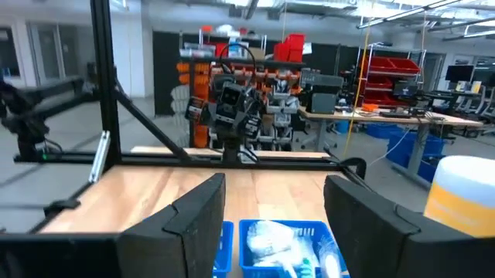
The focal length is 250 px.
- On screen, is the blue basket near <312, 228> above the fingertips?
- no
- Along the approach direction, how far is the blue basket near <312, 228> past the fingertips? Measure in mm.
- 258 millimeters
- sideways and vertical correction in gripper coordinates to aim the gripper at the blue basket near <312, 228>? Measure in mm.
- right 100 millimeters and down 242 millimeters
